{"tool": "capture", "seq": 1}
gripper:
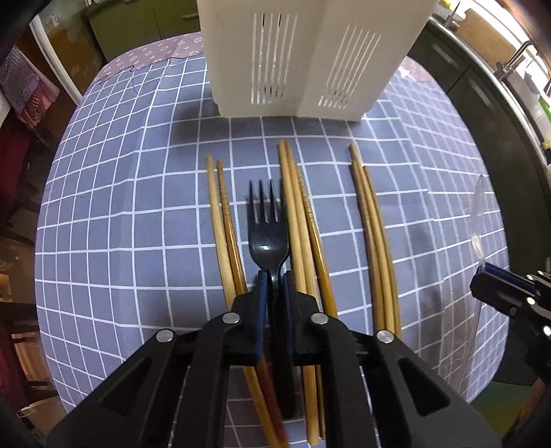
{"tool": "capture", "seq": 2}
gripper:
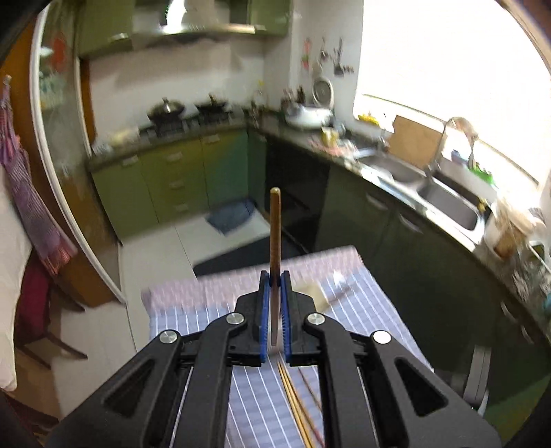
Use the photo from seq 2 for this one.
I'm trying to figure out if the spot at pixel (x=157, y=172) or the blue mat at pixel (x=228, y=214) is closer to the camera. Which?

the spot at pixel (x=157, y=172)

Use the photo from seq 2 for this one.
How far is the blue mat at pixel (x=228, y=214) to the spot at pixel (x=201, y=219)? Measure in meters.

roughly 0.265m

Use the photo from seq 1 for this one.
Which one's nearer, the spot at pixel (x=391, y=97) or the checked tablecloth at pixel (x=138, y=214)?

the checked tablecloth at pixel (x=138, y=214)

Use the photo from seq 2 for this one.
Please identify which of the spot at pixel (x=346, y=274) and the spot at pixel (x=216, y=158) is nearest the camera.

the spot at pixel (x=346, y=274)

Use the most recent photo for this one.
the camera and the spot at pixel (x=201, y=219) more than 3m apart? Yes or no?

no

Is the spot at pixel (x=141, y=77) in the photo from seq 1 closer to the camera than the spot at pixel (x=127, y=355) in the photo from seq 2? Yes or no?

yes

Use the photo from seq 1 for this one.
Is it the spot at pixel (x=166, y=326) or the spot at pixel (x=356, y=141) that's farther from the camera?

the spot at pixel (x=356, y=141)

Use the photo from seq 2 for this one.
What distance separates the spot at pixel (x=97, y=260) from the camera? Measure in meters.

roughly 0.941m

